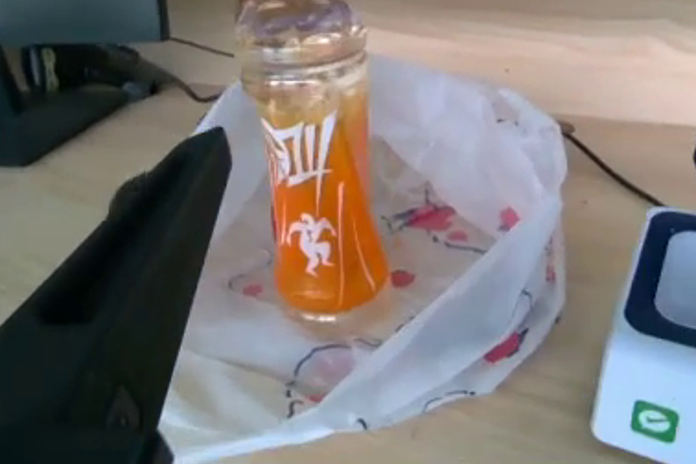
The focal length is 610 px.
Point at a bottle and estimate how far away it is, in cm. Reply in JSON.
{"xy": [301, 30], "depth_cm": 27.9}
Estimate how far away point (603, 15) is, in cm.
57.8
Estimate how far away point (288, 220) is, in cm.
32.6
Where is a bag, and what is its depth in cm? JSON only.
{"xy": [284, 382], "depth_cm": 31.4}
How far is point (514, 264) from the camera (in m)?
0.343
